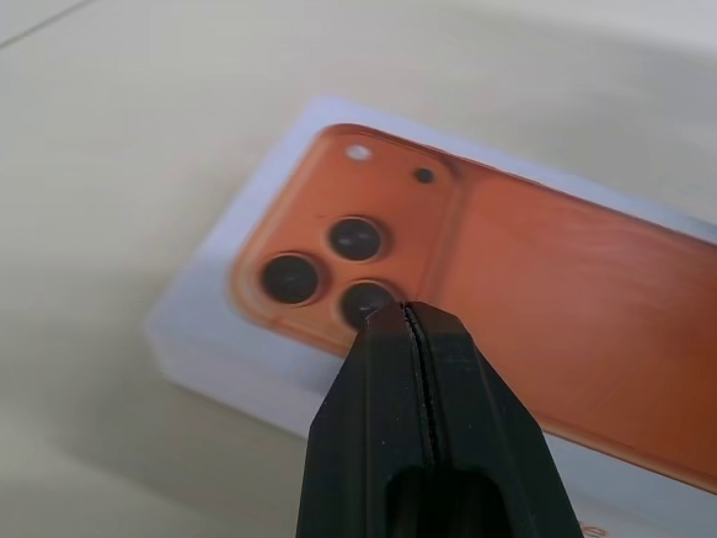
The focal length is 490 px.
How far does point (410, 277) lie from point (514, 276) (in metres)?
0.025

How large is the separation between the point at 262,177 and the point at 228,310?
42mm

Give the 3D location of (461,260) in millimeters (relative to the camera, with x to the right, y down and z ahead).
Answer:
(25, -2, 118)

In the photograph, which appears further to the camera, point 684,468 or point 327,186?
point 327,186

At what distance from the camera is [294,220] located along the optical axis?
121 millimetres

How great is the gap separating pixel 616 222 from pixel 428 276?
0.185ft

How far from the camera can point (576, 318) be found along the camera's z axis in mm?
111

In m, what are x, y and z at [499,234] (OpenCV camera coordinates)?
(0.036, -0.009, 0.123)

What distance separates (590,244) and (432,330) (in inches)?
2.76

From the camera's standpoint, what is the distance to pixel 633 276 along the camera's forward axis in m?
0.120

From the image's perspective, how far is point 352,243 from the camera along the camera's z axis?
11.8cm

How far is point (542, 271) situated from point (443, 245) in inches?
0.98

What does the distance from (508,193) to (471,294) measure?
0.114ft

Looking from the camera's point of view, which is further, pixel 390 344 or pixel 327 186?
pixel 327 186

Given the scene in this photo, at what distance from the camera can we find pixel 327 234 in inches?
4.67

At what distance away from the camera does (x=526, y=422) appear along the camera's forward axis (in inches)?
2.52

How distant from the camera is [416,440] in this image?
0.059 m

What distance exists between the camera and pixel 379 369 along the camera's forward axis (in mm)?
69

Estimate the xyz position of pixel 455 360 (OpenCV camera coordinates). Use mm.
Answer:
(14, 13, 69)

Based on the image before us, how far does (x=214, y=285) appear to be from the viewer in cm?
10.8

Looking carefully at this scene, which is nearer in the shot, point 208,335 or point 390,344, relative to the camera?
point 390,344
